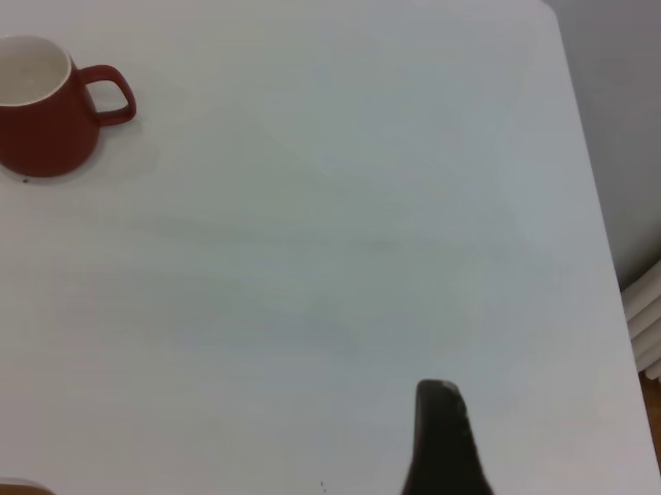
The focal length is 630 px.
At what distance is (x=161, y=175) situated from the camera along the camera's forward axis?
55.6cm

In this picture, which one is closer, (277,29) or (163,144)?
(163,144)

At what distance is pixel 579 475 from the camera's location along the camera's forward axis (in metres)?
0.46

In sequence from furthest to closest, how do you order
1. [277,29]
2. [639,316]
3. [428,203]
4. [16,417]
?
1. [639,316]
2. [277,29]
3. [428,203]
4. [16,417]

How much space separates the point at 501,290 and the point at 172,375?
0.28 metres

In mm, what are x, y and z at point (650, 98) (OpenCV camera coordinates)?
(425, -202, 830)

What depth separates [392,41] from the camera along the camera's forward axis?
671 mm

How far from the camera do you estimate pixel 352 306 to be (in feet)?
1.67

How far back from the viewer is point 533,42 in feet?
2.26

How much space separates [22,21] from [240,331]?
0.40 metres

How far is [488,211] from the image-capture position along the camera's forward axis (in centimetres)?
57.0

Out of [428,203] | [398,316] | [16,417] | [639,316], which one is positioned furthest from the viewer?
[639,316]

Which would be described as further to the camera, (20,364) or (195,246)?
(195,246)

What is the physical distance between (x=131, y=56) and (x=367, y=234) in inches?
11.78

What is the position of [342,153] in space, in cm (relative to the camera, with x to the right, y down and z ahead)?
(1.6, -9.4, 58.9)

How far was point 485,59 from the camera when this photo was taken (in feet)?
2.20

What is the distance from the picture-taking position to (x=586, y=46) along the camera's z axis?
2.490 ft

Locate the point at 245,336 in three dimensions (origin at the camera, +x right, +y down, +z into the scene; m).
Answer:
(-0.062, 0.066, 0.488)

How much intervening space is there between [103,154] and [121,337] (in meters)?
0.18

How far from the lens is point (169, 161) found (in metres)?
0.56

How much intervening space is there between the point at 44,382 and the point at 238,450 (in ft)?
0.49

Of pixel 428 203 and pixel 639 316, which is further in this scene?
pixel 639 316

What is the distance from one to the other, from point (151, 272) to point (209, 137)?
14.7cm
